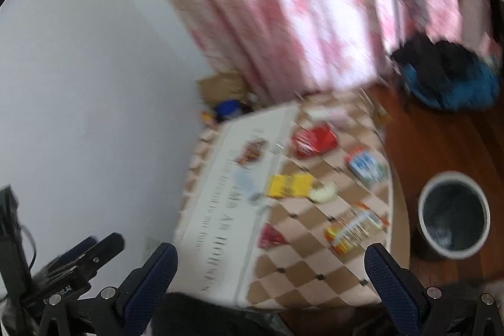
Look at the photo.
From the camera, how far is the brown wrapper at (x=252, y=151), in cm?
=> 62.2 centimetres.
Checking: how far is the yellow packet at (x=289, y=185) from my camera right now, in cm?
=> 50.2 centimetres.
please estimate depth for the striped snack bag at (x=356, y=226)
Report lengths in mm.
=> 405 millimetres.
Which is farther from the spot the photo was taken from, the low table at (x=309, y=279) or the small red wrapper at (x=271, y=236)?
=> The small red wrapper.
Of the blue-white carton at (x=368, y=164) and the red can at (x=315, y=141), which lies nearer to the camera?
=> The blue-white carton.
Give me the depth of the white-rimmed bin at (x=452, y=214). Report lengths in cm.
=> 57.5 centimetres.
